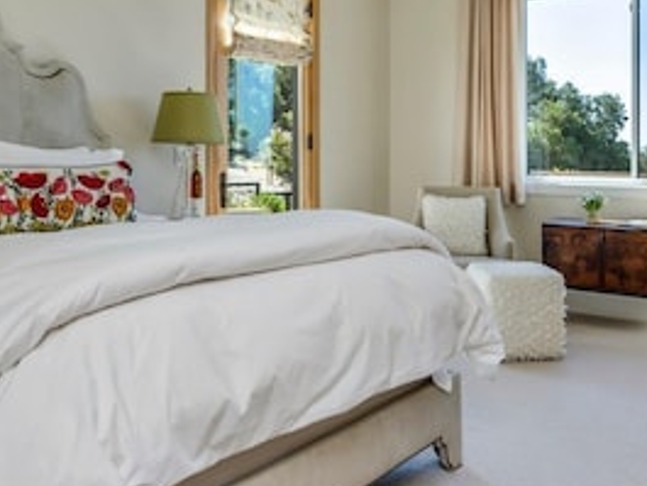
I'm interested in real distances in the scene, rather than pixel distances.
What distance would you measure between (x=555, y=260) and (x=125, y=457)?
3697mm

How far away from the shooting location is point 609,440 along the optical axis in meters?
2.91

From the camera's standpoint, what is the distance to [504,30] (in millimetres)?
5142

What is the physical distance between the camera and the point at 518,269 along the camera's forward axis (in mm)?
4125

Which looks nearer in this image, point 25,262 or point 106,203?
point 25,262

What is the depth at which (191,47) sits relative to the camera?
4.39 metres

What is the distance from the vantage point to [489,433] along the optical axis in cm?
302

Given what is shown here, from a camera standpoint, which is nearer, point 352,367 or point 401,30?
point 352,367

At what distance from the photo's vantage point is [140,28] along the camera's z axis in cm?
412

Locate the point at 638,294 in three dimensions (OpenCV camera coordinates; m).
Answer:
(1.89, 0.30, 4.38)

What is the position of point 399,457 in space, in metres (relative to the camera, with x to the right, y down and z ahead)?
(0.25, 0.66, 2.43)

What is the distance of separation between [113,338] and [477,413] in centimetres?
206

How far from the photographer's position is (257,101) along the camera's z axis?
499 cm

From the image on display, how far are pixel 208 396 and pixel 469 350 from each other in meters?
1.15

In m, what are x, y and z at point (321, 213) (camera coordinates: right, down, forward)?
(0.00, -0.11, 2.63)

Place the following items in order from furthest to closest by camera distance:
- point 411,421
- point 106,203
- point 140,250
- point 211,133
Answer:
1. point 211,133
2. point 106,203
3. point 411,421
4. point 140,250

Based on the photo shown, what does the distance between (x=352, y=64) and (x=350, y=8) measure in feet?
1.38

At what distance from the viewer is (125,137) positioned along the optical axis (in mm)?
4126

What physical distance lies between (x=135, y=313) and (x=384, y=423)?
1.00m

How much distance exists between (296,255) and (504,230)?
307 centimetres

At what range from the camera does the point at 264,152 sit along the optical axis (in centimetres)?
506

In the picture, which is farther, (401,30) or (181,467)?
(401,30)

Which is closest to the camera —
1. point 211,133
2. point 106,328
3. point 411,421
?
point 106,328
